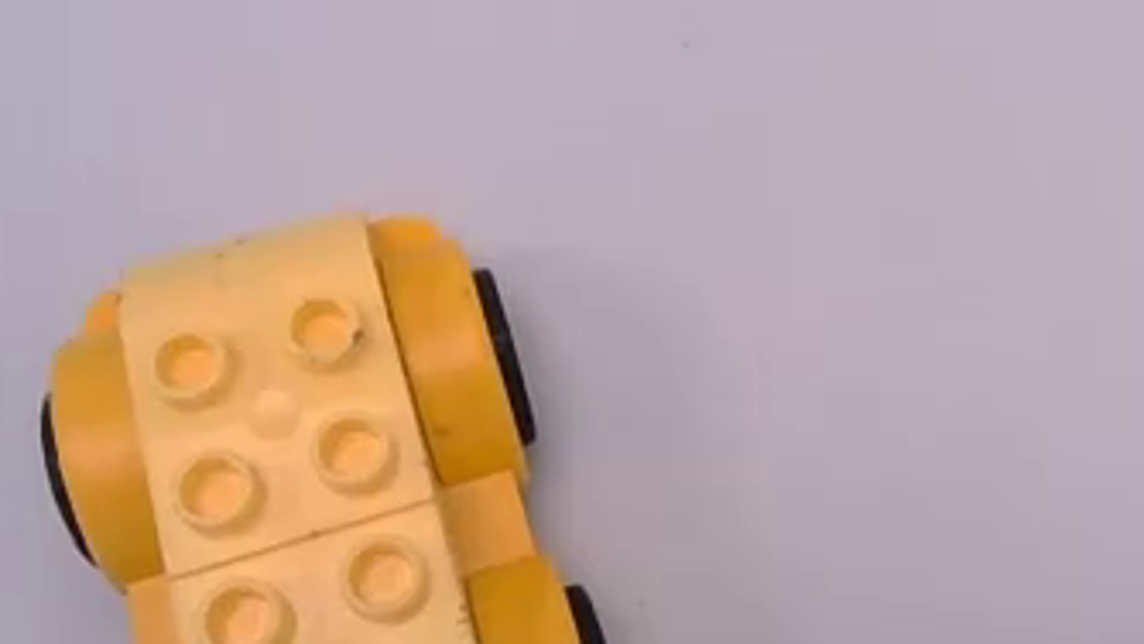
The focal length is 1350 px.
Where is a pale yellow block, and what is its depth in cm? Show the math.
Location: (272, 402)
Endpoints: (140, 424), (399, 359)
Size in the image = sqrt((399 - 140)^2 + (424 - 359)^2) = 267 px
Actual size: about 3.1 cm
Distance from the camera = focal length * actual size / size in the image = 1350 * 3.1 / 267 = 15.7 cm
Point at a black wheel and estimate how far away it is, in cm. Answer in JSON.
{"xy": [484, 282], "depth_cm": 19.0}
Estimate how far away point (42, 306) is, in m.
0.204
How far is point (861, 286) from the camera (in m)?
0.220
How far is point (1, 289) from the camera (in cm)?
20.4
